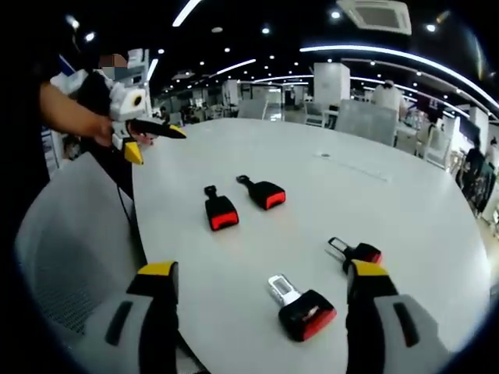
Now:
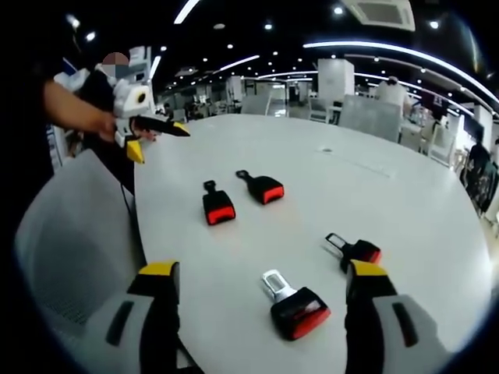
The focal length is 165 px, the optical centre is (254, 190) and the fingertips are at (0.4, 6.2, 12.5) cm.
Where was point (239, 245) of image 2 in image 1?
[243, 250]
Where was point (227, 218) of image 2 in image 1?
[230, 224]
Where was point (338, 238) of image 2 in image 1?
[340, 241]
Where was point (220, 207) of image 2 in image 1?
[223, 213]
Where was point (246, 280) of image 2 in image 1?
[251, 284]
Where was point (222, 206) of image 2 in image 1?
[225, 212]
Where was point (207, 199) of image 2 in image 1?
[209, 204]
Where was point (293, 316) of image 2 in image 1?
[302, 318]
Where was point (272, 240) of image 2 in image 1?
[275, 245]
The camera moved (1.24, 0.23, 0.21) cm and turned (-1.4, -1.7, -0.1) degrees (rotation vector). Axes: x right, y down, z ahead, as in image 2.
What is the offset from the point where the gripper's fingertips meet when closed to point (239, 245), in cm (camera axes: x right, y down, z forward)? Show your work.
In image 1: (243, 250)
Lens distortion: small
Corrected for the turn = (243, 250) rotated by (1.4, 1.7, 0.1) degrees = (248, 245)
Disparity in x = 248 - 239 = 9 px, too small to triangulate
Depth ≈ 23.3 cm
Right of the camera ≈ -2.2 cm
Down from the camera ≈ 8.0 cm
From the fingertips = (right, down, depth) - fingertips = (-2.2, 8.0, 23.3) - (0.4, 6.2, 12.5) = (-2.6, 1.8, 10.8) cm
Between the fingers? no
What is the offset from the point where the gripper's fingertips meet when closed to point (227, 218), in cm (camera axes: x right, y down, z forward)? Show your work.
In image 1: (230, 224)
Lens distortion: small
Corrected for the turn = (230, 224) rotated by (1.4, 1.7, 0.1) degrees = (235, 220)
Disparity in x = 235 - 227 = 8 px, too small to triangulate
Depth ≈ 27.2 cm
Right of the camera ≈ -4.6 cm
Down from the camera ≈ 4.7 cm
From the fingertips = (right, down, depth) - fingertips = (-4.6, 4.7, 27.2) - (0.4, 6.2, 12.5) = (-5.0, -1.5, 14.7) cm
Between the fingers? no
